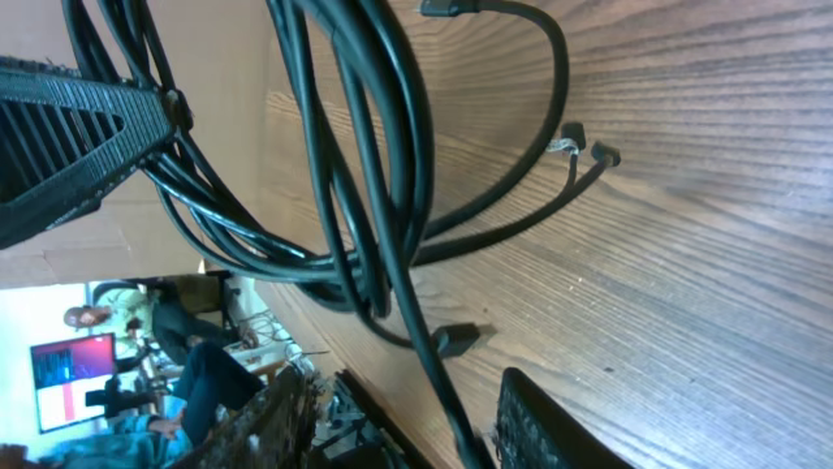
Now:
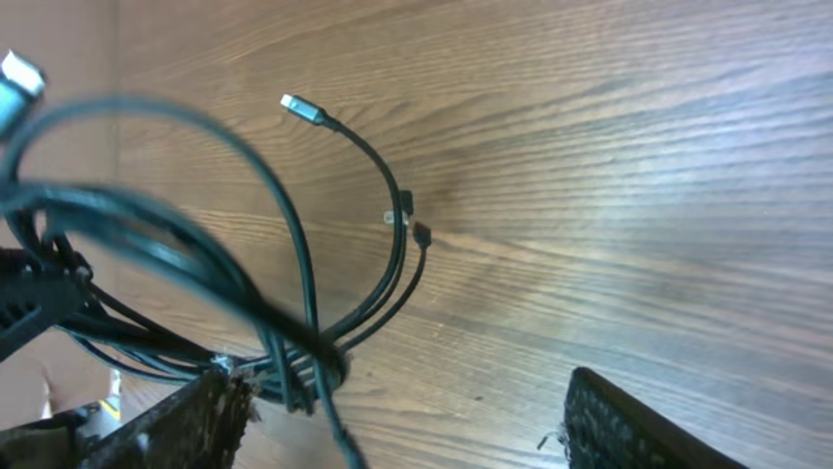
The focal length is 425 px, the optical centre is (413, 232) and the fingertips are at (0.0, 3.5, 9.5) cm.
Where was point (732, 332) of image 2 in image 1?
out of view
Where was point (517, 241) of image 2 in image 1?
[711, 201]
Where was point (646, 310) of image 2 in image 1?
out of view
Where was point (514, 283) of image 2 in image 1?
[691, 252]
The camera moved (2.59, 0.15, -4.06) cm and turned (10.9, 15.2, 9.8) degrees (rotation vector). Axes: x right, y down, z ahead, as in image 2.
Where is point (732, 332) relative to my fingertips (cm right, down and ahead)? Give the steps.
Match in image 1: out of view, so can't triangulate
Depth by eye ≈ 26.2 cm
Right of the camera ≈ 20.0 cm
Down from the camera ≈ 6.3 cm
Offset = (right, down, depth) − fingertips = (20.0, 6.3, 26.2) − (0.0, 3.5, 9.5) = (20.0, 2.8, 16.7) cm
If I closed now, would that point be between the fingertips? no
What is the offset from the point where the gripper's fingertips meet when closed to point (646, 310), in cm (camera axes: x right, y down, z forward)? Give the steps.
Match in image 1: out of view, so can't triangulate
Depth by eye ≈ 29.0 cm
Right of the camera ≈ 16.1 cm
Down from the camera ≈ 5.4 cm
Offset = (right, down, depth) − fingertips = (16.1, 5.4, 29.0) − (0.0, 3.5, 9.5) = (16.1, 1.9, 19.5) cm
If I closed now, would that point be between the fingertips? no
